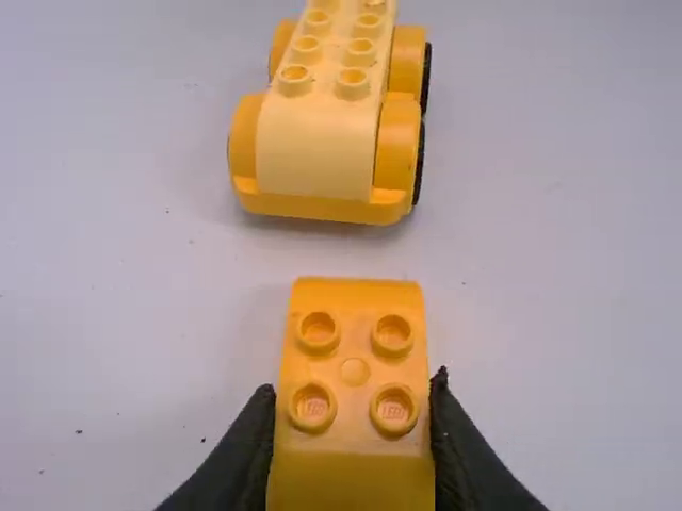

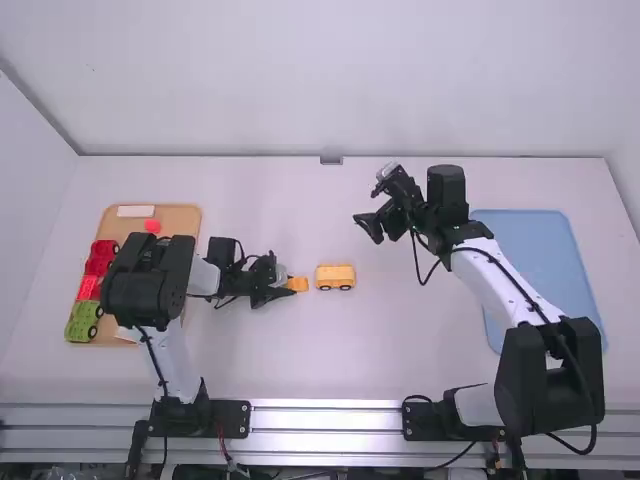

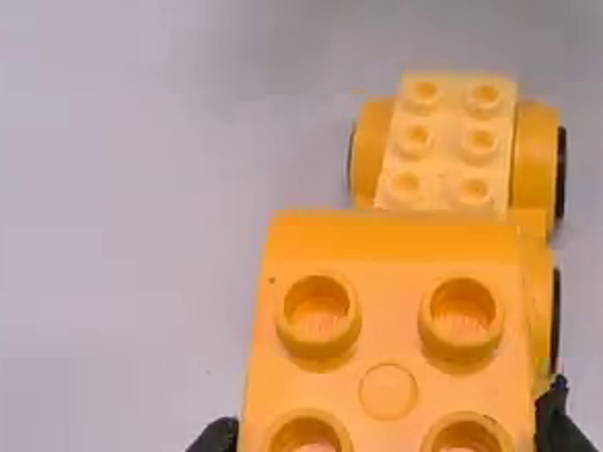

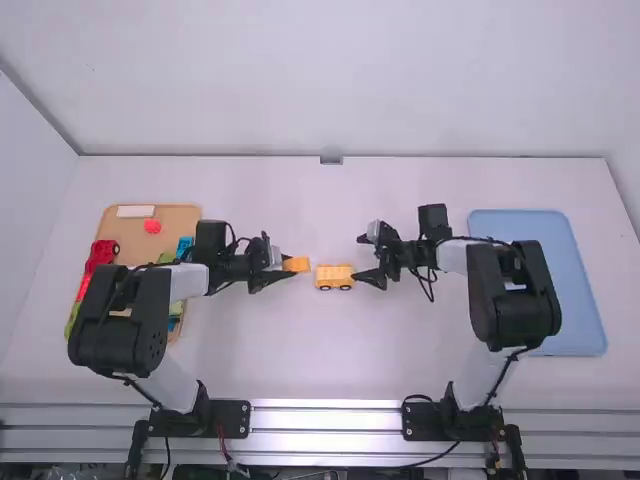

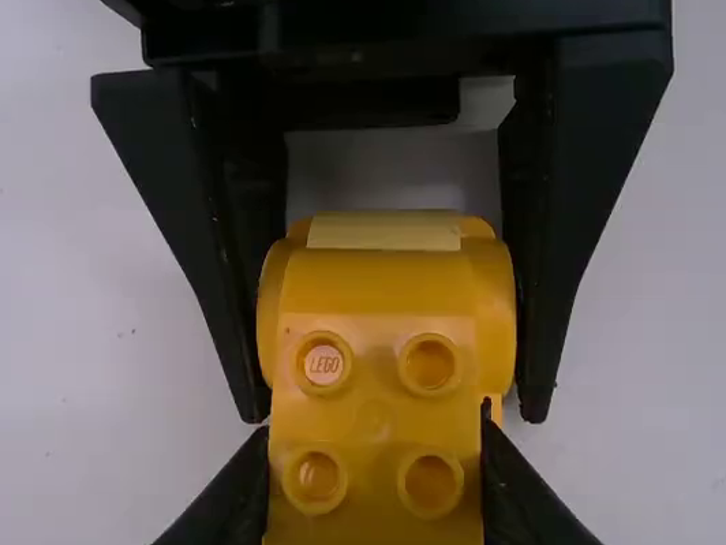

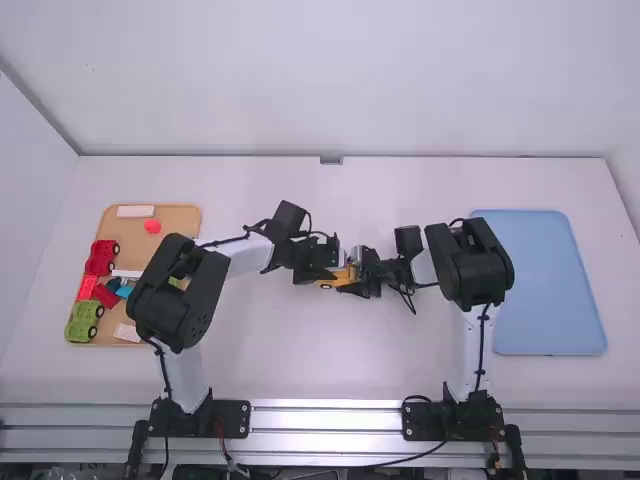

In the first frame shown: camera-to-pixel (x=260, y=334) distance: 0.118 m.
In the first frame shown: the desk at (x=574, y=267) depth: 0.129 m.
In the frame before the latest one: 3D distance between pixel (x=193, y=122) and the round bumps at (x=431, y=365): 0.059 m.
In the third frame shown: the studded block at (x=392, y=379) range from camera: 0.091 m.
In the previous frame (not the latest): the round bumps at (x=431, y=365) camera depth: 0.087 m.
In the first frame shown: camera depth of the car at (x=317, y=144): 0.109 m.
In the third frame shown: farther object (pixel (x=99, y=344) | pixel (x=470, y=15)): Pixel (x=470, y=15).
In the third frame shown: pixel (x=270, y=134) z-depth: 0.270 m.
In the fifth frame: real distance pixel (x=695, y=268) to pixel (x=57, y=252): 0.179 m.
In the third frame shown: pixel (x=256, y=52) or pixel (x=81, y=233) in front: Pixel (x=81, y=233).
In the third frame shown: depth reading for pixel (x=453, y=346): 0.089 m.
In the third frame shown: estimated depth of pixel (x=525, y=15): 0.286 m.
